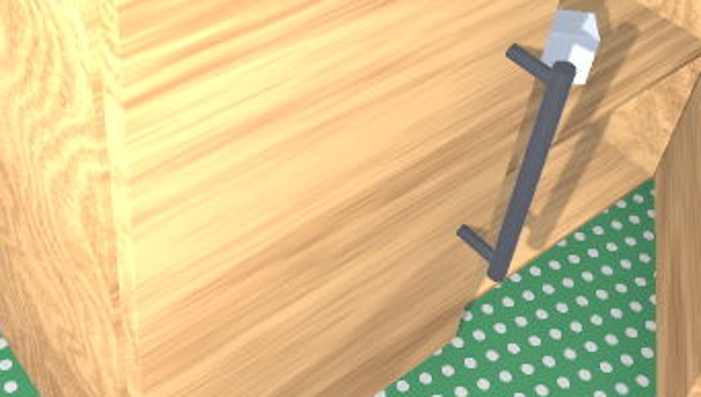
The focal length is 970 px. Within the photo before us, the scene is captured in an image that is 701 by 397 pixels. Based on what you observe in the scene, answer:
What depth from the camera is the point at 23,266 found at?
0.512 meters

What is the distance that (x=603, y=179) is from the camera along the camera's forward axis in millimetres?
806

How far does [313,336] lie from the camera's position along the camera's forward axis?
1.736 ft

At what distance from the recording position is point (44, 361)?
0.570 m

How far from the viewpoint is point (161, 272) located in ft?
1.285

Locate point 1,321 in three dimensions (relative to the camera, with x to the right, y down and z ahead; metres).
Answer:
(-0.229, 0.081, 0.631)

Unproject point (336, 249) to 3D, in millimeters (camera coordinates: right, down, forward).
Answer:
(-8, 25, 484)

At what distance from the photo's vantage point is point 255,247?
0.430 meters

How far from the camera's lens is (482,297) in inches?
28.30

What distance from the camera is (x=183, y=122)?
0.341m

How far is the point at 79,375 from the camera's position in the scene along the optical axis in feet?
1.683
